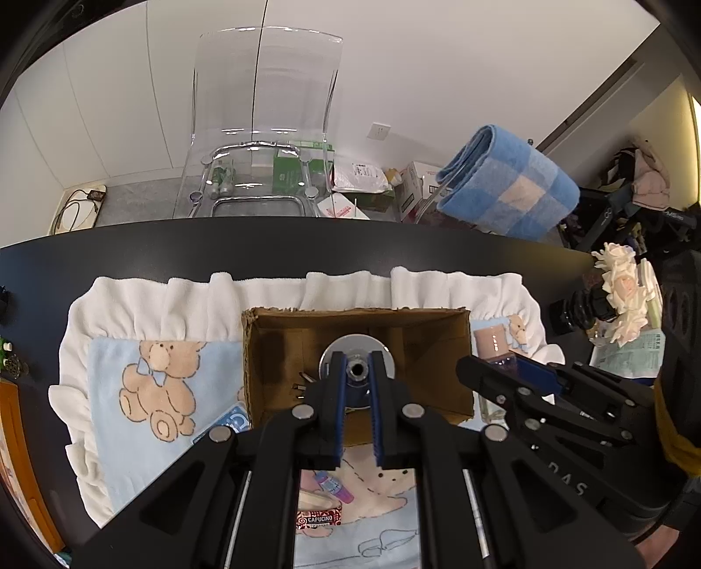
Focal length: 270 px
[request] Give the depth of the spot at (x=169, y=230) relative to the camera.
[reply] around 0.297 metres
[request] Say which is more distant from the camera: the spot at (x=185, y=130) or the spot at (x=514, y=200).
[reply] the spot at (x=185, y=130)
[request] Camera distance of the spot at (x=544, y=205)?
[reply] around 0.615 metres
